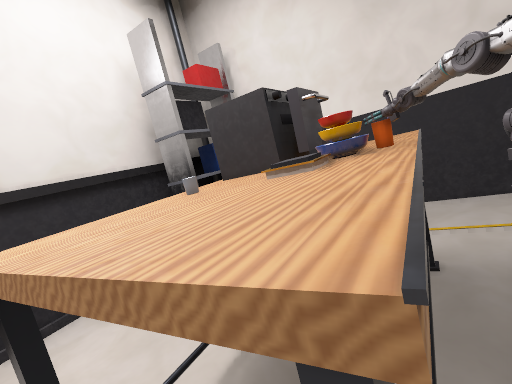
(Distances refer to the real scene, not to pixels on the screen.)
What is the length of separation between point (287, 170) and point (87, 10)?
3237 millimetres

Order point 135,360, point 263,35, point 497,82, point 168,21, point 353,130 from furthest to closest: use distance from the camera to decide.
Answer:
point 168,21 → point 263,35 → point 497,82 → point 135,360 → point 353,130

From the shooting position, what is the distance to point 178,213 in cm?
61.6

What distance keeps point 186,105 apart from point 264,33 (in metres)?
1.43

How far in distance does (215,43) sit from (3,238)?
3.31 meters

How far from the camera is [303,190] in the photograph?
0.50m

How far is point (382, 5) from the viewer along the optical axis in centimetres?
278.7

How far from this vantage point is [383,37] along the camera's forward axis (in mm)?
2846

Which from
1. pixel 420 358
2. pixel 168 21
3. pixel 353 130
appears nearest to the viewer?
pixel 420 358

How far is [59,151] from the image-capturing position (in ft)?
7.93

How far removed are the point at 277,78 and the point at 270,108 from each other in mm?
2520

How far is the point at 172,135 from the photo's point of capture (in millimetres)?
2854

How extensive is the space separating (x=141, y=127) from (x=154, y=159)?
38.8 cm

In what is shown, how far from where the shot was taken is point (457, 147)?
2.75 m

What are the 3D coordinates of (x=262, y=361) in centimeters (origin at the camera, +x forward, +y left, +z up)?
(128.3, -3.0, -79.5)

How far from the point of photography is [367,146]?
128.3 centimetres

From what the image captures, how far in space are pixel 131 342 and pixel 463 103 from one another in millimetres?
3446

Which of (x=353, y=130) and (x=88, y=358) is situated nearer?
(x=353, y=130)

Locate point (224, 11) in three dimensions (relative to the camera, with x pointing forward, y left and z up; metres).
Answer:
(3.668, 0.422, 2.419)

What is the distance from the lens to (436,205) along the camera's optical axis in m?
2.81

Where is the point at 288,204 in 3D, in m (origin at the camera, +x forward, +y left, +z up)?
(0.408, -0.048, -0.019)

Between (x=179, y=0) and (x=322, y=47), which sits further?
(x=179, y=0)
